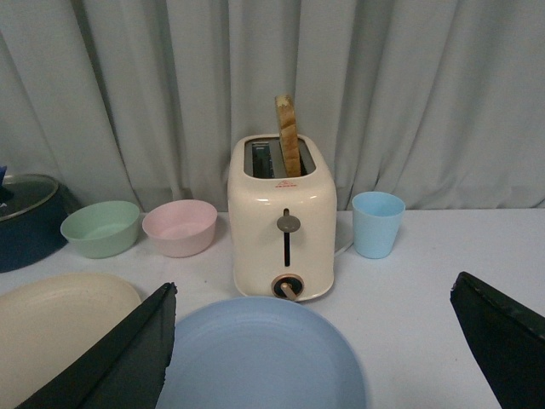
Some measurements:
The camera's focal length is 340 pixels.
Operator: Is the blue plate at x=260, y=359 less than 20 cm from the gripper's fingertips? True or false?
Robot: False
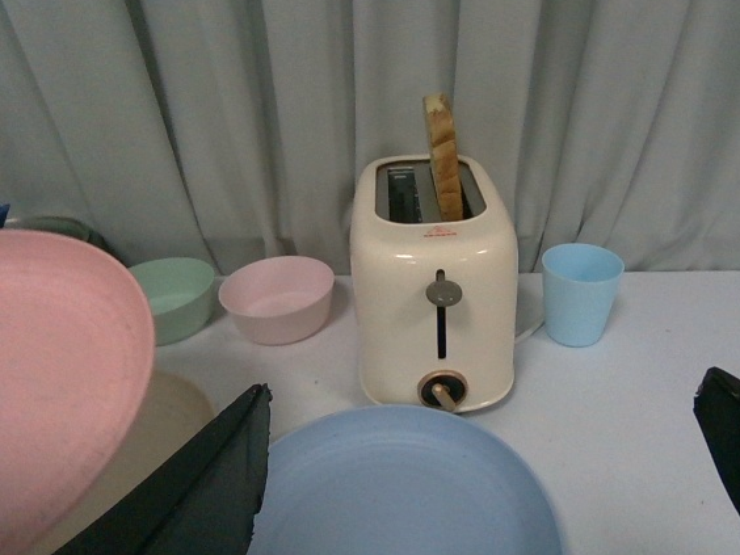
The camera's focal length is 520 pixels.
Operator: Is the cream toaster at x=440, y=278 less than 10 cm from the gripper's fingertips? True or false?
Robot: False
